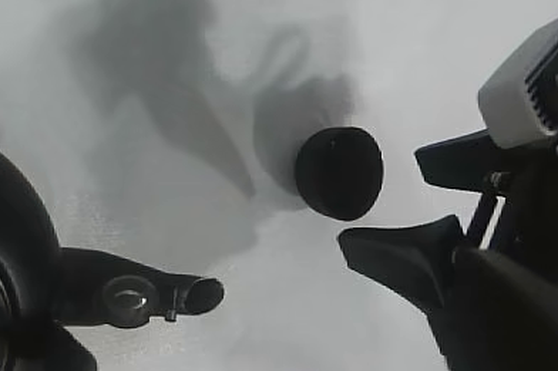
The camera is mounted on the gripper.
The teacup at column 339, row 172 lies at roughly 37.8 centimeters from the camera.
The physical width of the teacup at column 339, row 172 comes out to 4.9 centimeters.
